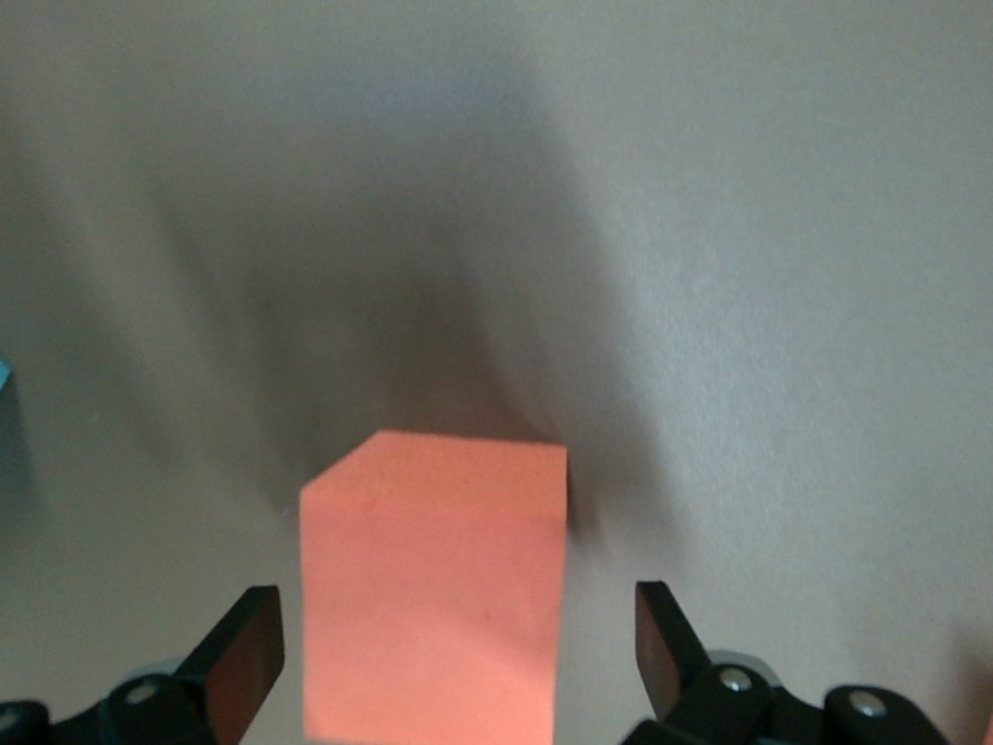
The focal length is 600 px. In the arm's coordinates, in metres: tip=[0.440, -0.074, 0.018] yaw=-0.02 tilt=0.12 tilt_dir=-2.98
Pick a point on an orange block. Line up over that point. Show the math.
Orange block: at (432, 582)
Spot straight below the gripper: (460, 593)
Gap right in the picture ≈ 0.001 m
Gap up in the picture ≈ 0.021 m
Picture right, in the arm's axes = (cos(yaw), sin(yaw)) = (cos(-0.02), sin(-0.02)) = (1.000, -0.020)
Picture up, in the arm's axes = (-sin(yaw), cos(yaw)) = (0.020, 1.000)
Move = gap right · picture right + gap up · picture up = 0.001 · (1.000, -0.020) + 0.021 · (0.020, 1.000) = (0.001, 0.021) m
Target = tip + move = (0.440, -0.074) + (0.001, 0.021) = (0.441, -0.053) m
Distance to move = √(0.001² + 0.021²) = 0.021 m
Already lined up (within 0.02 m)? 0.021 ≥ 0.02, so no
